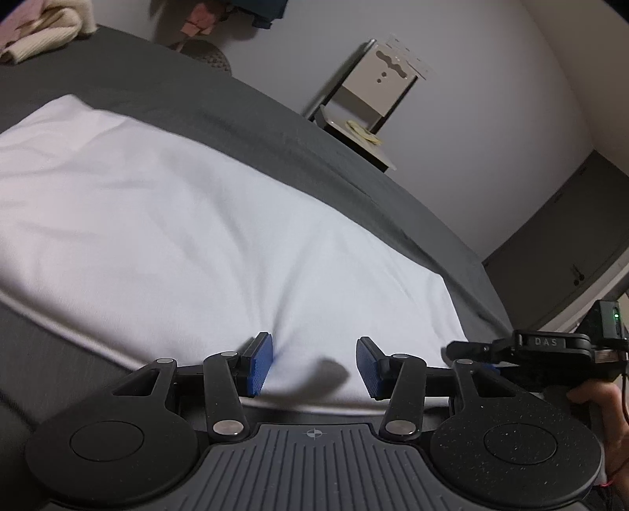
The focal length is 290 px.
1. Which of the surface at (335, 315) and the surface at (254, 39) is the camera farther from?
surface at (254, 39)
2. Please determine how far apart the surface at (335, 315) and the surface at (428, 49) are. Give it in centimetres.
183.8
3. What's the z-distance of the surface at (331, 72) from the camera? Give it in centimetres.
137.0
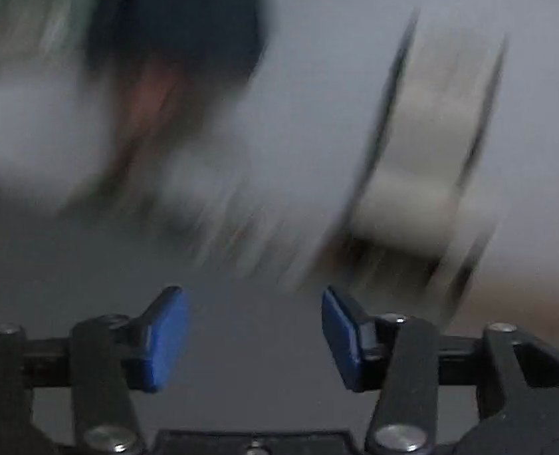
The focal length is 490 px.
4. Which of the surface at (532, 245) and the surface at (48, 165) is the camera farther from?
surface at (532, 245)
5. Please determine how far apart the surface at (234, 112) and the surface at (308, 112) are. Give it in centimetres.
27.8
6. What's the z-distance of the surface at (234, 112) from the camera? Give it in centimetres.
182.5
